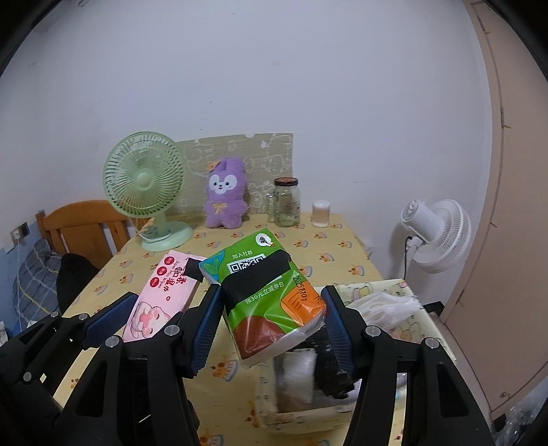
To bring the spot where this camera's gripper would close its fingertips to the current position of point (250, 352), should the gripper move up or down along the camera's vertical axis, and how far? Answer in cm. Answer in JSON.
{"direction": "down", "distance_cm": 2.0}

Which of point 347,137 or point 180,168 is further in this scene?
point 347,137

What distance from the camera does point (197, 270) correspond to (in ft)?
0.462

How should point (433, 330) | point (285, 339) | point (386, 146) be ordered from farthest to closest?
point (386, 146)
point (433, 330)
point (285, 339)

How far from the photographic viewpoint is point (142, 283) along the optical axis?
405 millimetres

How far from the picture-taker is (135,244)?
1.859 ft

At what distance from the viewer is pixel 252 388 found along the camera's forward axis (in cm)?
21.8

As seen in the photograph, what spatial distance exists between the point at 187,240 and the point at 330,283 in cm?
41.6

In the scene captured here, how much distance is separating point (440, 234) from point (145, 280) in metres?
0.894

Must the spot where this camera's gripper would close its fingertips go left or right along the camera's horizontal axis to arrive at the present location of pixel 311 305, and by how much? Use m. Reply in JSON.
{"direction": "right", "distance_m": 0.018}

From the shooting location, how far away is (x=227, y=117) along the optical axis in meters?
0.599

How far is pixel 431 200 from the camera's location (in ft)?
2.364

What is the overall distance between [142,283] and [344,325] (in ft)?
1.513

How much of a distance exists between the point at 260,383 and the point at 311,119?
0.696 meters

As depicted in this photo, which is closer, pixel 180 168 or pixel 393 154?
pixel 180 168

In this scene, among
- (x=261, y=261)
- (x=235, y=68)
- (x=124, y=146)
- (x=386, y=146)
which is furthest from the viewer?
(x=386, y=146)

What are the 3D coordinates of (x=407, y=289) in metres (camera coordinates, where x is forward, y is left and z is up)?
(0.231, -0.178, -0.070)

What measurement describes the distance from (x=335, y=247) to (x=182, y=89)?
0.703 meters

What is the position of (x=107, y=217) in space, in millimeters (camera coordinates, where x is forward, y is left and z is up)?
(702, 709, 81)

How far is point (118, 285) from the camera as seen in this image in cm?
38.7

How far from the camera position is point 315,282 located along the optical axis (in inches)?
15.95

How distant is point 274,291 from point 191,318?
4.4 cm

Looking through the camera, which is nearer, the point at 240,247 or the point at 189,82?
the point at 240,247

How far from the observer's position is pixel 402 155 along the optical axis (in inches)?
25.43

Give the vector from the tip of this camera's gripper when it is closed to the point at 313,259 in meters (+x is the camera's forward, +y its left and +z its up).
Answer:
(0.349, -0.092, -0.017)

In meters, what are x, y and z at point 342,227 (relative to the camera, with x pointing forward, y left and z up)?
(0.632, -0.218, 0.027)

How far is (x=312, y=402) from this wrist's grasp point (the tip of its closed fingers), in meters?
0.149
